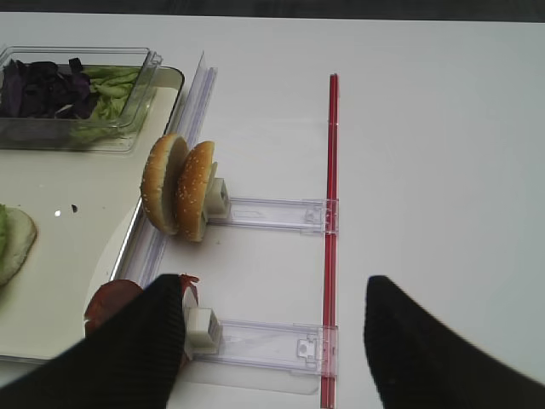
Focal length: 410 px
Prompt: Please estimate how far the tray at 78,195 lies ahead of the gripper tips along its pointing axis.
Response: About 30.8 cm, forward only.

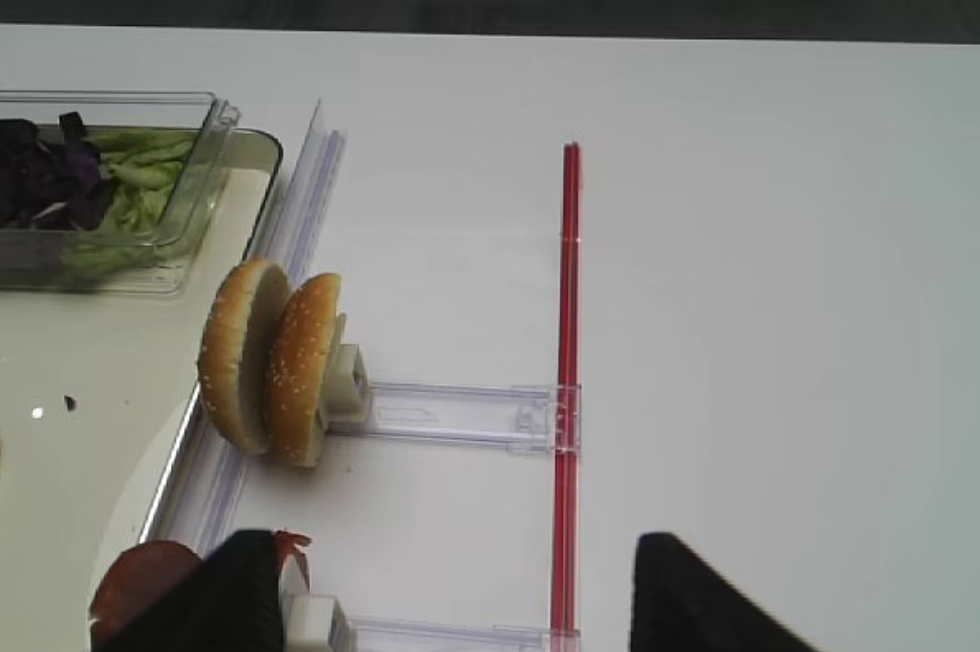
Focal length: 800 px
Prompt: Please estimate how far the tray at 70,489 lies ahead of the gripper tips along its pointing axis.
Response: About 24.8 cm, forward only.

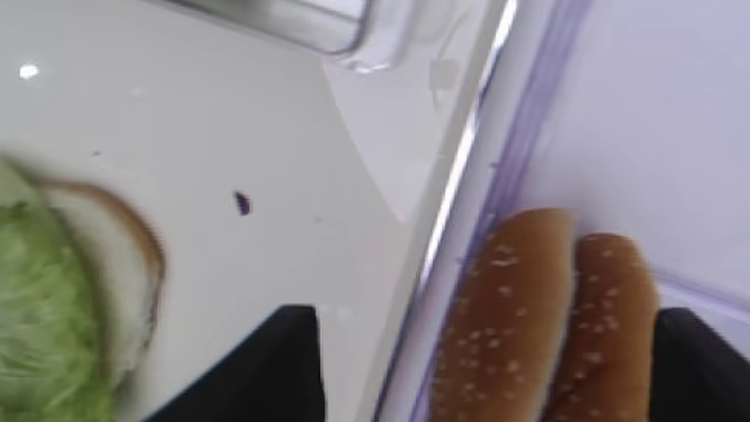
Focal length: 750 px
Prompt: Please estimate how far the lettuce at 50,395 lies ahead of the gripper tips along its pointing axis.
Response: About 12.8 cm, forward only.

